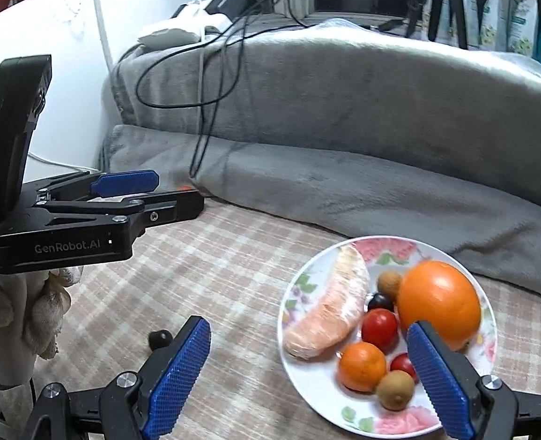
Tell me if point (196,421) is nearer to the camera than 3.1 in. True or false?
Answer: False
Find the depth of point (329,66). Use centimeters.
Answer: 25.6 cm
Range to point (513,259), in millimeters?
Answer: 214 mm
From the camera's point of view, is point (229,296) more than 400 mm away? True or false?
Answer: False
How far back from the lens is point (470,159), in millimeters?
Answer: 234 mm
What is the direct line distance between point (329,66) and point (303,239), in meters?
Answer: 0.186 m
